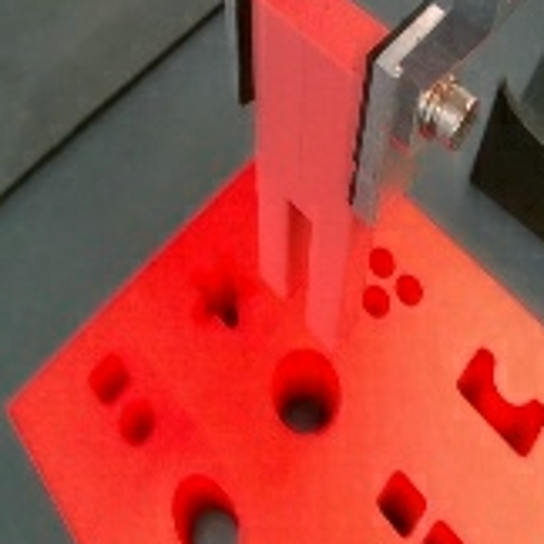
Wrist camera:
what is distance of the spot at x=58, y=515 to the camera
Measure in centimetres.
30.6 centimetres
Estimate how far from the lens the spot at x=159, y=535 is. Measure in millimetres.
252 millimetres
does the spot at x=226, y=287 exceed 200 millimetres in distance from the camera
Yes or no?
yes
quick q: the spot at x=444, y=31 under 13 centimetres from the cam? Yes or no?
yes
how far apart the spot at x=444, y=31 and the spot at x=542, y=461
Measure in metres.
0.210 metres
